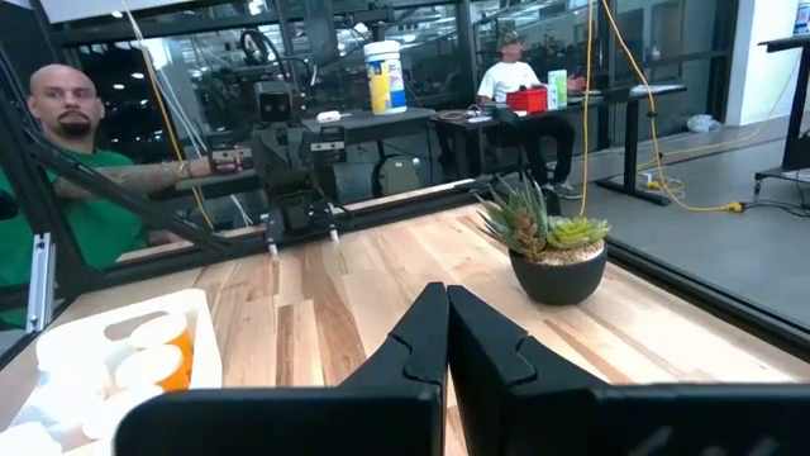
How much left-right adjustment before the fingers are lined up with the plant at (535, 233)? Roughly is fine.
Answer:
118 mm right.
In this picture, how far from the camera is the plant at (535, 233)? Roughly is fine.
Answer:
424 mm.
